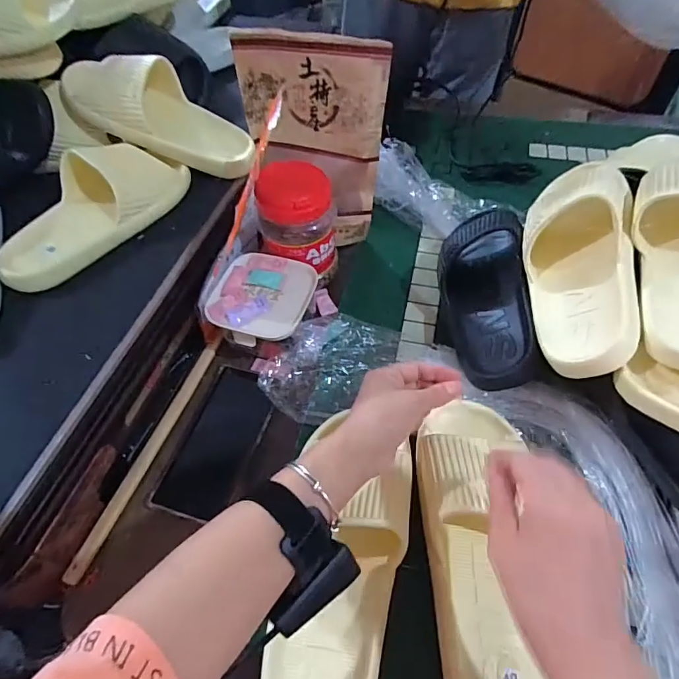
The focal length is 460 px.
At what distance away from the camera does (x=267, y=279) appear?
1.715 ft

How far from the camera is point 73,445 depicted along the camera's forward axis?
392 millimetres

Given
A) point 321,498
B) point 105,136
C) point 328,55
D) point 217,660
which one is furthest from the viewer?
point 105,136

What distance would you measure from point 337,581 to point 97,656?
6.52 inches

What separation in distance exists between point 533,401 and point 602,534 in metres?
0.226

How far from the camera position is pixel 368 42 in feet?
1.578

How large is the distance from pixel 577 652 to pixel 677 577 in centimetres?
21.3

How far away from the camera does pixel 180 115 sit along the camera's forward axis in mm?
556

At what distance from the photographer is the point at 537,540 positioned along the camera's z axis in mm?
251

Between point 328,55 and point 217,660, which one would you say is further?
point 328,55

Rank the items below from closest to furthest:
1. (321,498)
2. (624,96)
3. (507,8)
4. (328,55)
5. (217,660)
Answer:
(217,660) < (321,498) < (328,55) < (507,8) < (624,96)

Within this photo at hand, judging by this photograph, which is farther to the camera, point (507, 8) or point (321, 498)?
point (507, 8)

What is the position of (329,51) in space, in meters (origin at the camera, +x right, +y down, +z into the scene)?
(-0.010, -0.309, 0.490)

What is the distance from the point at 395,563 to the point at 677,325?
304mm

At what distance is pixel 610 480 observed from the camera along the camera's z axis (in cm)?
41.5

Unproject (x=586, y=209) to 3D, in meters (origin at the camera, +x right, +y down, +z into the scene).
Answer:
(0.270, -0.142, 0.501)

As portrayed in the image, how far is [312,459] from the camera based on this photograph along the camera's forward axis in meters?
0.316

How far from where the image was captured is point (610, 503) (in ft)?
1.348

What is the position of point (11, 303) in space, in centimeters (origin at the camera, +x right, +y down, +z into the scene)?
(-32.1, -3.5, 44.8)

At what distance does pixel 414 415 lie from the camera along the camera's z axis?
37.4 centimetres

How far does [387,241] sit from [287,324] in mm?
228

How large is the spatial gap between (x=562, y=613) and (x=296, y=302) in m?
0.364

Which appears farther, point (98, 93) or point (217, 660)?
point (98, 93)
